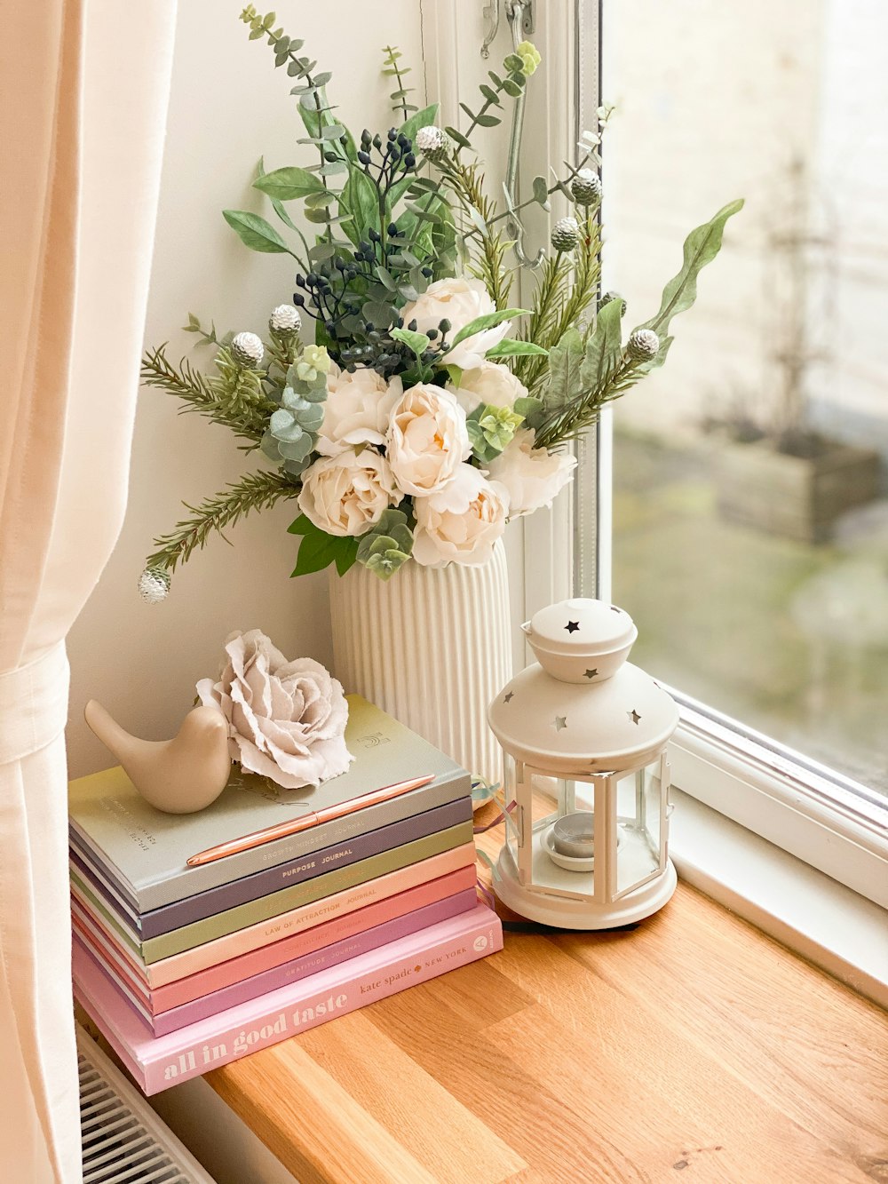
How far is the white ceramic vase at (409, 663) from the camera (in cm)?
115.1
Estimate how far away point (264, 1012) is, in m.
0.982
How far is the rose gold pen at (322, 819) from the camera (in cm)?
97.2
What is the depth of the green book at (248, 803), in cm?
99.2
